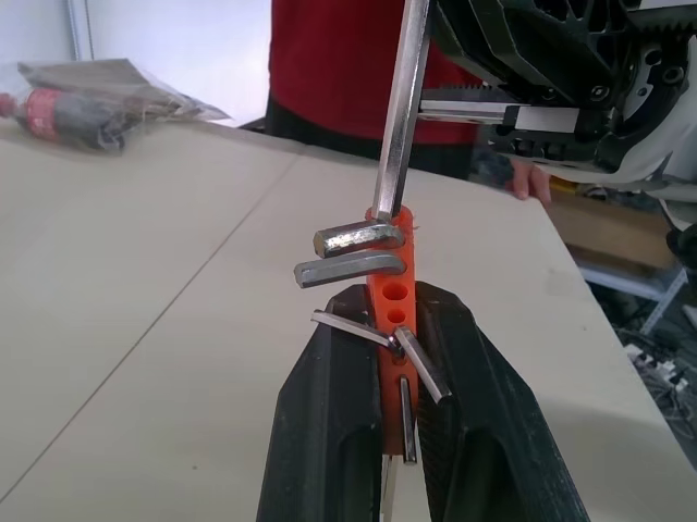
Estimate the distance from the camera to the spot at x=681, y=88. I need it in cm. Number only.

13.8

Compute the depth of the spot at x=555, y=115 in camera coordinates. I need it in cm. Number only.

14.4

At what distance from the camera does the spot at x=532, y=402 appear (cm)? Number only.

6.3

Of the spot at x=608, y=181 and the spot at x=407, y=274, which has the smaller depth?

spot at x=407, y=274

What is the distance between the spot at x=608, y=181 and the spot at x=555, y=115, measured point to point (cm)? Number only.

4.2

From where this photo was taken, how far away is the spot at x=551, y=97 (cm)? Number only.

14.0

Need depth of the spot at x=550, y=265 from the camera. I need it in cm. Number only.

49.1

